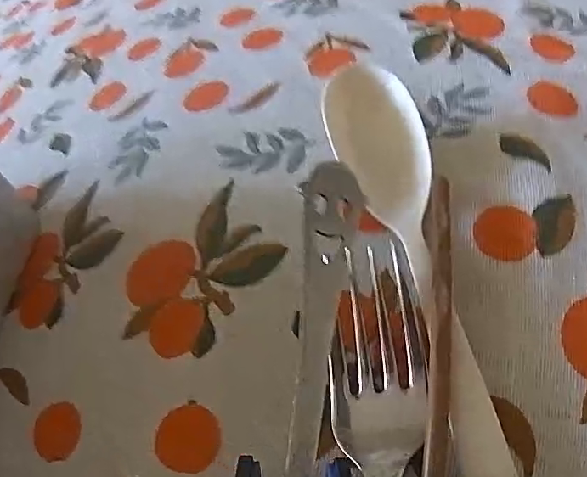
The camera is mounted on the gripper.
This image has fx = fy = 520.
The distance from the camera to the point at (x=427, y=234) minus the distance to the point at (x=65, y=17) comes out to -19 cm.
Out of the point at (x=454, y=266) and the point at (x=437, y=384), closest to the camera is the point at (x=437, y=384).
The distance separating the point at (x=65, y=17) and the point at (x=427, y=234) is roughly 33 cm.
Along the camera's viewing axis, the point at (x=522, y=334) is 13 cm out.
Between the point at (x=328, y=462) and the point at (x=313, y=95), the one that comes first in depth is the point at (x=328, y=462).
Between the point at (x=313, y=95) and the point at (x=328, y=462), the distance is 14 cm.
